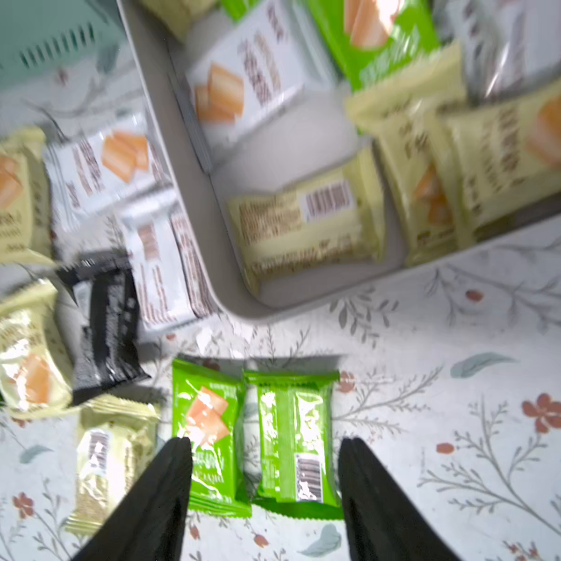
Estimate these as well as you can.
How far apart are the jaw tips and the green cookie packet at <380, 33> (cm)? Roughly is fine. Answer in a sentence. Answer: From the fingertips, the distance to the green cookie packet at <380, 33> comes to 17 cm.
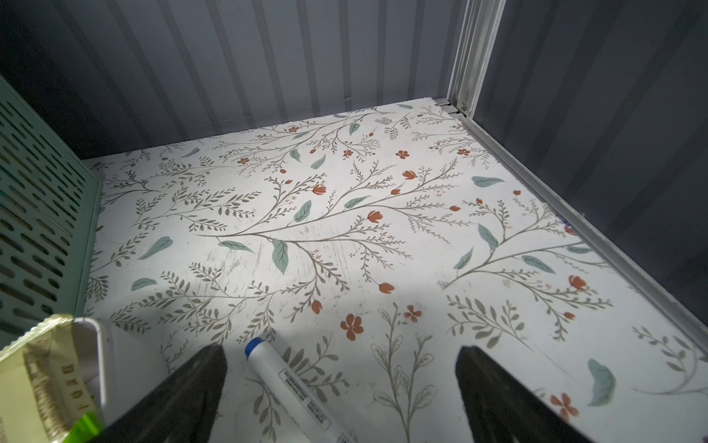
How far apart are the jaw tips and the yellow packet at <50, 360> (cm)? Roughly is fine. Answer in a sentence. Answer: From the fingertips, the distance to the yellow packet at <50, 360> comes to 15 cm.
